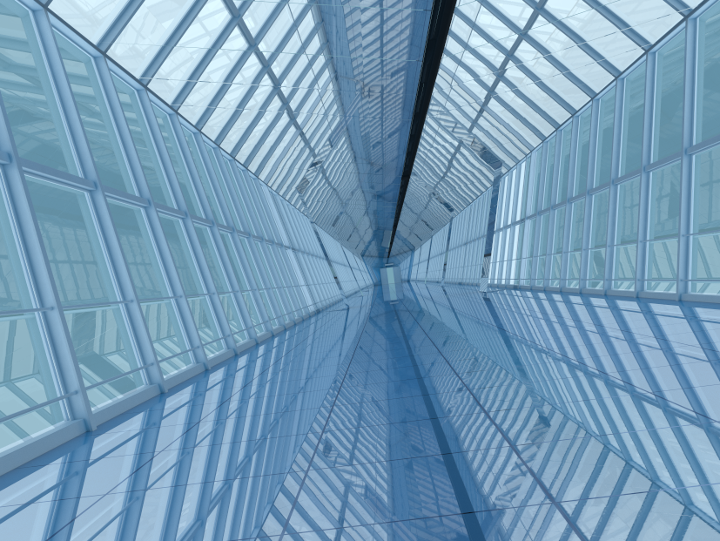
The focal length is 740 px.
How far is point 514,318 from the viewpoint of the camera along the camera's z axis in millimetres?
12657

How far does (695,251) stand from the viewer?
29.3 metres

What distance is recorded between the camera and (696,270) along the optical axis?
29.2 m

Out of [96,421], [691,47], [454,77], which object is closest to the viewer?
[96,421]

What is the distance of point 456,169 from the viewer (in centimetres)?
2395

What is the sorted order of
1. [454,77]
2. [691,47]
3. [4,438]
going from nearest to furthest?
[454,77]
[691,47]
[4,438]

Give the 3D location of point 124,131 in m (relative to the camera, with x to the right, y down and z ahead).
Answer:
(-3.35, -1.91, 10.36)

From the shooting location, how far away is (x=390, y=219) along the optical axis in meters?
37.8

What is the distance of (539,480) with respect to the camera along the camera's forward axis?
3.42 m

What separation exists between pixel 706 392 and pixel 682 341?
262 cm

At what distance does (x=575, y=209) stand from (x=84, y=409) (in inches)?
1149

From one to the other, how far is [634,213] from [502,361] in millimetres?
24393

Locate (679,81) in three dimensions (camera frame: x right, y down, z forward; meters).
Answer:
(14.63, -8.38, 33.08)

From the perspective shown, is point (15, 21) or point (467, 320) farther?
point (15, 21)

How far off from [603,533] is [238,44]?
26.3 feet

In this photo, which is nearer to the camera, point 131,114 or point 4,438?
point 131,114

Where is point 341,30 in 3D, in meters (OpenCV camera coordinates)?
(-0.21, -2.81, 8.50)

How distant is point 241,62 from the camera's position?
33.8ft

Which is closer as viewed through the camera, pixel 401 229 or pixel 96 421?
pixel 96 421

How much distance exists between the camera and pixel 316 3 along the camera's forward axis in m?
7.61

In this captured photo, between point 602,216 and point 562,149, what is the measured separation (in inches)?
255

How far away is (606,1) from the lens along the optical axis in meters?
9.36

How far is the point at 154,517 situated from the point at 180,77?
29.7 ft
